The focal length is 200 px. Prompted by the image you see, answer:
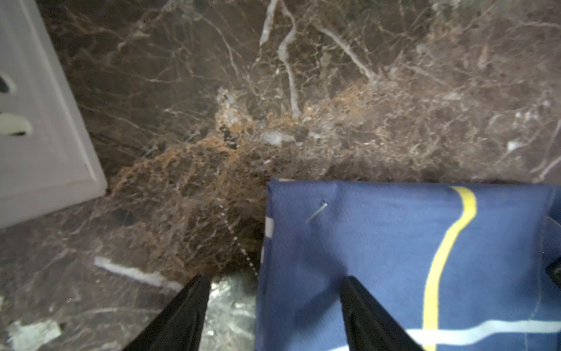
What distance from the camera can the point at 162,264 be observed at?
0.094 meters

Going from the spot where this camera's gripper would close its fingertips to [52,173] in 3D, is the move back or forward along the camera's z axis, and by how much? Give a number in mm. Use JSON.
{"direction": "back", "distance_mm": 22}

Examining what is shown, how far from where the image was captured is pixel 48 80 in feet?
0.254

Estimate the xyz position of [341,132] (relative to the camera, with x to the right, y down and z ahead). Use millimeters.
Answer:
(35, -21, 104)

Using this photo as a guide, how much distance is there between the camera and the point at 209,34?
87 mm

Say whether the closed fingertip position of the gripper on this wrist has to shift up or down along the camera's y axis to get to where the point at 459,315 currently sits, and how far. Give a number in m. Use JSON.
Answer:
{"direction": "down", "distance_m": 0.025}

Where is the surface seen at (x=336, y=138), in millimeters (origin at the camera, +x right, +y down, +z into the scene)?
(32, -18, 103)

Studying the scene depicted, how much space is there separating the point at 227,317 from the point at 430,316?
11.1 centimetres

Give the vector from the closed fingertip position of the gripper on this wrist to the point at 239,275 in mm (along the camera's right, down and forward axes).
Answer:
(-19, -2, 7)

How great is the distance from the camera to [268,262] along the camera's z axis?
0.286 ft

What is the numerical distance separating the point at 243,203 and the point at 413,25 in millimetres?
126

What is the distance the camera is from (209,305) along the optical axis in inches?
3.96

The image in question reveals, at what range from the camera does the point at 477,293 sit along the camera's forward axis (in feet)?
0.372

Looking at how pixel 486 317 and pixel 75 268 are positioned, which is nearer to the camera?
pixel 75 268

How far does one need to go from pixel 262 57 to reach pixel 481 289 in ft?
0.562

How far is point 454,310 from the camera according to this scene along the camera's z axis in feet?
0.364

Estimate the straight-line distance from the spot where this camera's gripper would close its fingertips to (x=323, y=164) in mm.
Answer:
62

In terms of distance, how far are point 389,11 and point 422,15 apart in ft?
0.066

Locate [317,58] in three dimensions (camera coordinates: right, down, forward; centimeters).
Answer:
(2.1, -5.4, 9.7)

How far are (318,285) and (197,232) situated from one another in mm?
61

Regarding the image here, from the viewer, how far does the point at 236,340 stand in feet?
0.347

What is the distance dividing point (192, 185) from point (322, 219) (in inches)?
2.44

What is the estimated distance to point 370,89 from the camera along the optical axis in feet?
0.341

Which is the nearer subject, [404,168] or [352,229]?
[352,229]

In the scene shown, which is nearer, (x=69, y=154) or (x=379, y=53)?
(x=69, y=154)
